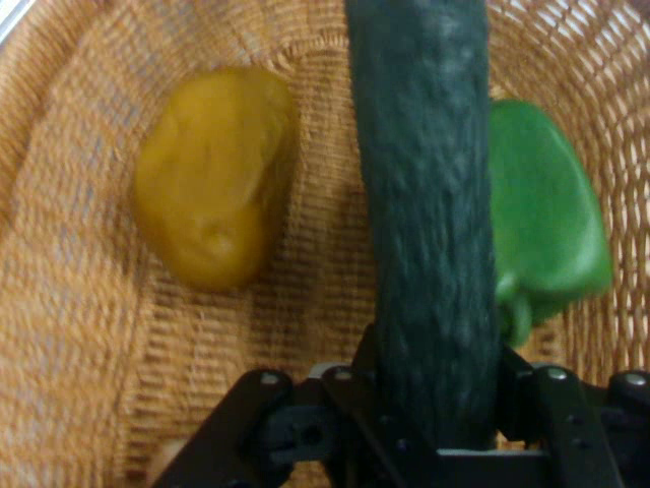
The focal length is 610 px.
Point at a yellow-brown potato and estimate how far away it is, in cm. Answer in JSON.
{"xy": [218, 174], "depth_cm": 21.1}
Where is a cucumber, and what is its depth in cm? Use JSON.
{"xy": [433, 202], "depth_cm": 13.6}
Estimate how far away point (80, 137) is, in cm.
23.5
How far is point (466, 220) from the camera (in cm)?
13.9
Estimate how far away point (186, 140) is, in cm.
21.6
